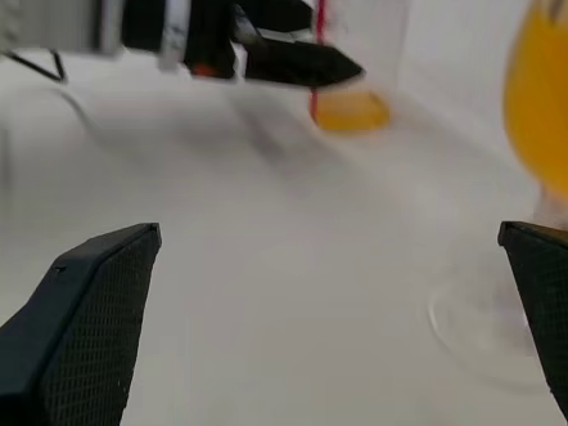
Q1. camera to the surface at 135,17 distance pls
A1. 11.4 in

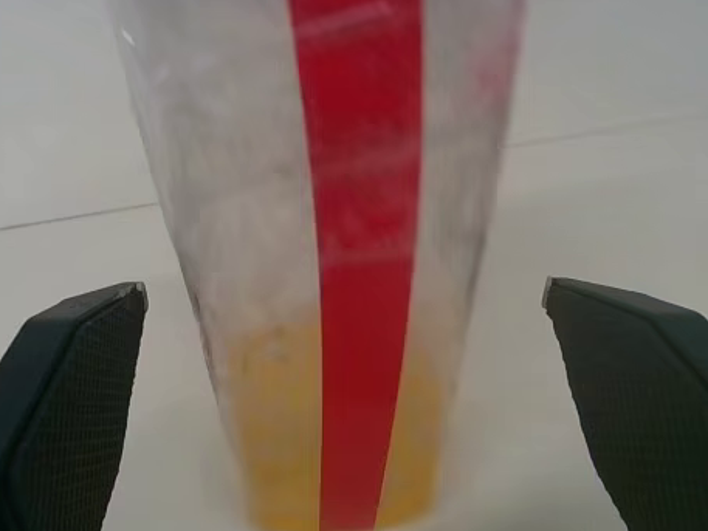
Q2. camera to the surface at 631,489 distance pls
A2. 3.2 in

